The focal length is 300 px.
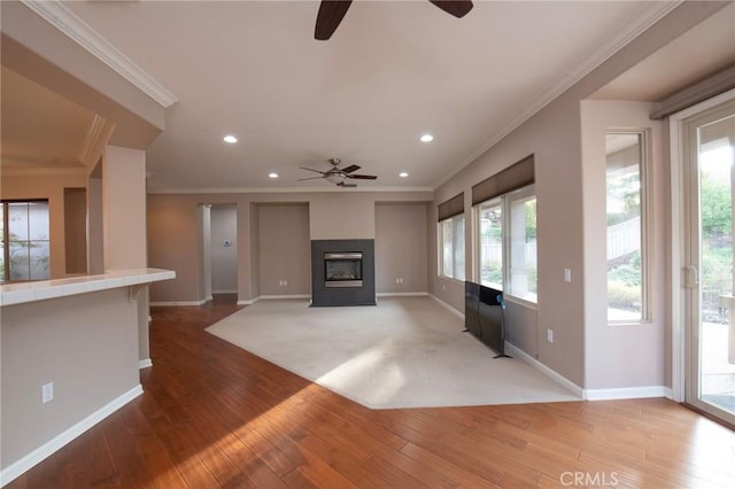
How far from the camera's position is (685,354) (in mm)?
2404

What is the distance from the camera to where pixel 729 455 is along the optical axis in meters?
1.82

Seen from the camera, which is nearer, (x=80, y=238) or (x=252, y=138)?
(x=252, y=138)

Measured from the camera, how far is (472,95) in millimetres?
2814

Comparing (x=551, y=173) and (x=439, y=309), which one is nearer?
(x=551, y=173)

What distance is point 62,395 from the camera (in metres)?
2.06

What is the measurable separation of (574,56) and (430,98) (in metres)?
1.12

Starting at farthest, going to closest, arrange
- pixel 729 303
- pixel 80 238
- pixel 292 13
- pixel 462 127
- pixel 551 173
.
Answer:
pixel 80 238 → pixel 462 127 → pixel 551 173 → pixel 729 303 → pixel 292 13

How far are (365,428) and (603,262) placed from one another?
2317 mm

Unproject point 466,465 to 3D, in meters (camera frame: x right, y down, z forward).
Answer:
(0.58, 1.29, 1.77)

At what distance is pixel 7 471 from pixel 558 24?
13.9ft

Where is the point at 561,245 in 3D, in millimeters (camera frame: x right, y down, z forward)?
(1772, 5, 2764)

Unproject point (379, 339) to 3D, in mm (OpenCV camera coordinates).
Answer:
(171, 1341, 4273)

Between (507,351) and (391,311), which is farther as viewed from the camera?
(391,311)

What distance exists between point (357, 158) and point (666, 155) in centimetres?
352

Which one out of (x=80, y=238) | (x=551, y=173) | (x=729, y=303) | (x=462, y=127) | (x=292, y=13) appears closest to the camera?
(x=292, y=13)

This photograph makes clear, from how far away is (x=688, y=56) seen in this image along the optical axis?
1.93 metres

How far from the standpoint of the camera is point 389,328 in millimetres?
4809

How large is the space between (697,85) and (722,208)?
2.96 feet

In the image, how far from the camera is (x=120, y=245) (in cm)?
301

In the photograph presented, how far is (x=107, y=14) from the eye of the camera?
69.9 inches

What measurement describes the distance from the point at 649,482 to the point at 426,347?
2.38 m

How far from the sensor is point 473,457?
1835 millimetres
